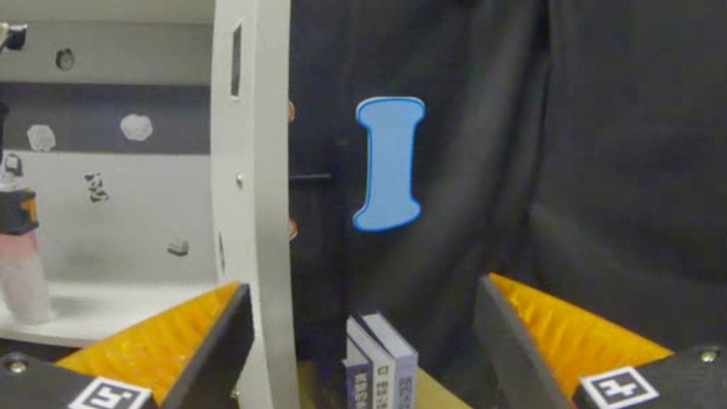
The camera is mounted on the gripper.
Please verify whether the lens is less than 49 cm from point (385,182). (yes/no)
no
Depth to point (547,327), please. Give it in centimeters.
12.1 cm
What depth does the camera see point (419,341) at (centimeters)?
96.0 cm
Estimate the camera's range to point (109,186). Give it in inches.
24.1 in
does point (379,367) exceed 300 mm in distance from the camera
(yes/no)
yes
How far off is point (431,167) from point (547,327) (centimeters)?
75.7 cm
